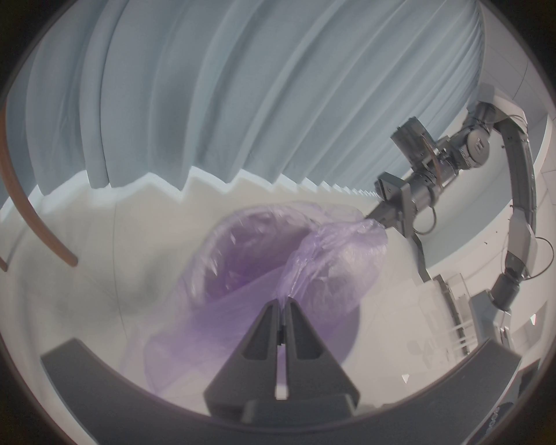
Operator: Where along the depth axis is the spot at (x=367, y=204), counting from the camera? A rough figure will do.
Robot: I'd say 1377 mm.
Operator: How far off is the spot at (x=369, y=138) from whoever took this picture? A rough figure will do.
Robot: It's 756 mm away.
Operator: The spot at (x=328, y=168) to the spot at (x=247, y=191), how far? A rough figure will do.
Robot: roughly 499 mm
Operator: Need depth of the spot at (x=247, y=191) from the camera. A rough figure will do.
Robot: Around 592 mm.
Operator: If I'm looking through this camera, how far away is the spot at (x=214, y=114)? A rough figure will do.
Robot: 359 mm.
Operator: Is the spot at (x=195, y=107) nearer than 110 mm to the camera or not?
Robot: no
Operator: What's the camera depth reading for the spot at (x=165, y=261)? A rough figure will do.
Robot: Estimated at 294 mm.
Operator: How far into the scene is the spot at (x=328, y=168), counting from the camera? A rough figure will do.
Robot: 806 mm, roughly.
